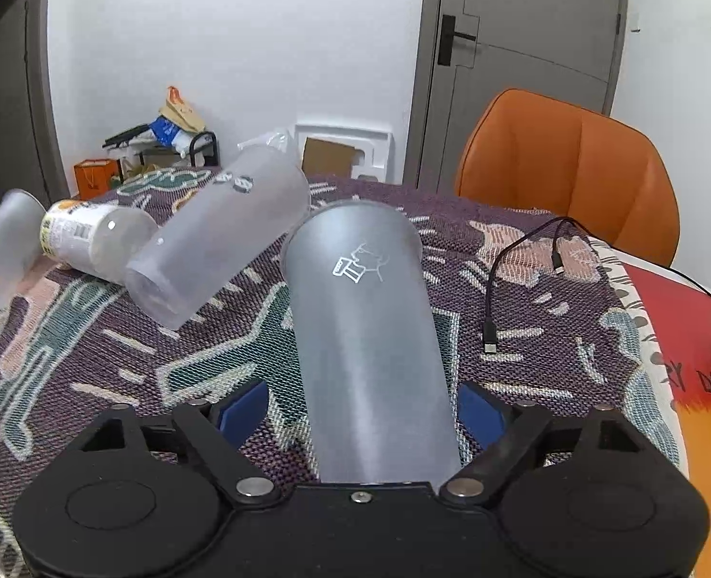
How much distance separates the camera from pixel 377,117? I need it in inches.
Somewhere near 58.2 in.
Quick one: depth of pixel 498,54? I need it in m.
Pixel 498,54 sits about 1.155 m away.
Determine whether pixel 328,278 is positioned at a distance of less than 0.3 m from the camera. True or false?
True
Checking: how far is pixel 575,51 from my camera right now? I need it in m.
1.029 m.
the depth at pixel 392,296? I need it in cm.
Around 15.4 cm.
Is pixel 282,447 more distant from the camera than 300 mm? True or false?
False
